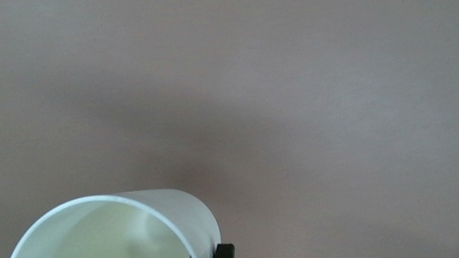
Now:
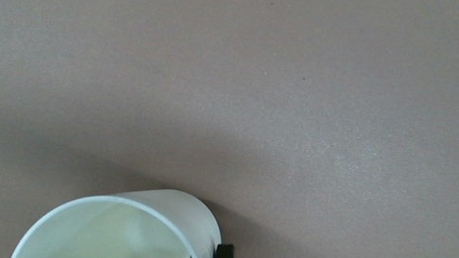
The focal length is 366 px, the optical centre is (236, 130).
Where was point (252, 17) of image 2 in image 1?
[274, 26]
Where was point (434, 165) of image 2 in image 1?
[392, 109]
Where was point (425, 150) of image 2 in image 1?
[386, 100]
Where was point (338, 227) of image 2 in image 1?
[333, 149]
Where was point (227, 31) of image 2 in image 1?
[260, 37]
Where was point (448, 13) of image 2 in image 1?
[399, 12]
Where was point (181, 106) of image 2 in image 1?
[236, 85]
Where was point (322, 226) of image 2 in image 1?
[324, 149]
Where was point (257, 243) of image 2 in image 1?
[286, 161]
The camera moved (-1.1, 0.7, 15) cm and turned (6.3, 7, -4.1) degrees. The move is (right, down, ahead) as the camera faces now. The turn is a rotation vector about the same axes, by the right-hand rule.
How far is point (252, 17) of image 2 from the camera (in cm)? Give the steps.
Match in image 1: (274, 26)
Lens distortion: small
With the camera's turn undone = (274, 26) rotated by (-6.3, -7, 4.1) degrees = (234, 70)
Disparity in y = 70 − 17 = 53 px
Pixels from centre = 70 − 130 = -60 px
Depth = (focal length × move down − pixels from centre × move ahead) ÷ disparity = (366 × 0.7 − (-60) × 15) ÷ 53 = (256.2 − (-900)) ÷ 53 = 1156.2 ÷ 53 = 21.8 cm
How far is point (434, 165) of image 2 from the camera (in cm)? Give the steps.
Match in image 1: (392, 109)
Lens distortion: small
With the camera's turn undone = (392, 109) rotated by (-6.3, -7, 4.1) degrees = (341, 159)
Disparity in x = 341 − 434 = -93 px
Pixels from centre = 341 − 236 = 105 px
Depth = (focal length × move right − pixels from centre × move ahead) ÷ disparity = (366 × (-1.1) − 105 × 15) ÷ (-93) = (-402.6 − 1575) ÷ (-93) = -1977.6 ÷ (-93) = 21.3 cm
